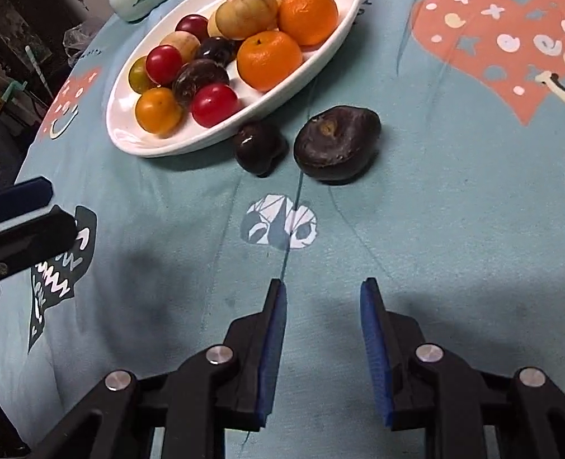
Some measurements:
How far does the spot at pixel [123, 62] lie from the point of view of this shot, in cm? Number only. 39.1
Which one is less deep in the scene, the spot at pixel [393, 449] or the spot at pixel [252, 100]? spot at pixel [393, 449]
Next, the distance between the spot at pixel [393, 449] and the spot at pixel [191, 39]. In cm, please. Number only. 31.7
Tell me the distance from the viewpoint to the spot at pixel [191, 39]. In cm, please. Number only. 25.7
